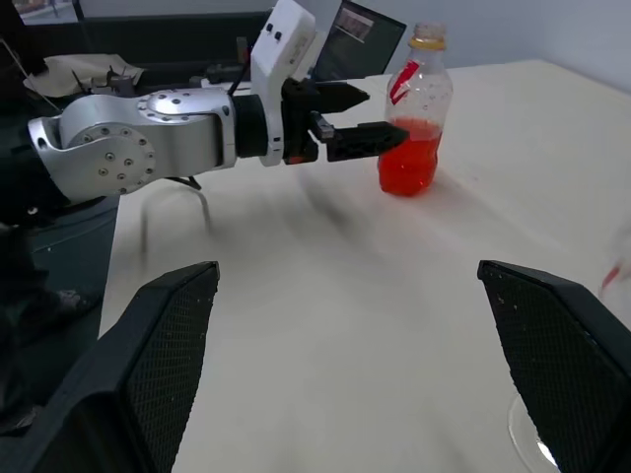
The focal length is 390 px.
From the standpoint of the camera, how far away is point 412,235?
1.157 feet

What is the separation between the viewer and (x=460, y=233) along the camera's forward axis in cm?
35.5

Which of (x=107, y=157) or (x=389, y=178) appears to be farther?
(x=389, y=178)

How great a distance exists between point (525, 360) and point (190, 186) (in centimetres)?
38.1

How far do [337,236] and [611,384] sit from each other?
0.959ft

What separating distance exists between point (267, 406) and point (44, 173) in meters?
0.22

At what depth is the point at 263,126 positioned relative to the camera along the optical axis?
1.021ft

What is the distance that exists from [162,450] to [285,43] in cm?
26.6

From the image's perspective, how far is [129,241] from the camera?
0.34 m

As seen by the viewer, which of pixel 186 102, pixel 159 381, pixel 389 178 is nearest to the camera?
pixel 159 381

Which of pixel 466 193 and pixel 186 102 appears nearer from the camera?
pixel 186 102

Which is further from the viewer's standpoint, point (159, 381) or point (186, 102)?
point (186, 102)

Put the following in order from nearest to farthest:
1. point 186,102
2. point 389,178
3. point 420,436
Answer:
point 420,436
point 186,102
point 389,178

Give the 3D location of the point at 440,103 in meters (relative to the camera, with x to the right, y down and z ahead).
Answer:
(0.115, -0.118, 0.344)

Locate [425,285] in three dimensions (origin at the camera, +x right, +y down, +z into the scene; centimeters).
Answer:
(9.0, 3.8, 30.5)

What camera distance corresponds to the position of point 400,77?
1.095ft

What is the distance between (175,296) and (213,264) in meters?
0.02

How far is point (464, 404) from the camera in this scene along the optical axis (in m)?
0.23

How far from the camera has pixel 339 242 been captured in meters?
0.34

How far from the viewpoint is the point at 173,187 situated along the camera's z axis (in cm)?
41.4

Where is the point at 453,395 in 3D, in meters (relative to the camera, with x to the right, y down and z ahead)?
(0.086, 0.096, 0.234)

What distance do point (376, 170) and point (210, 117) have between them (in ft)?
0.69

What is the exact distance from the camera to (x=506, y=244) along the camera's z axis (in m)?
0.34
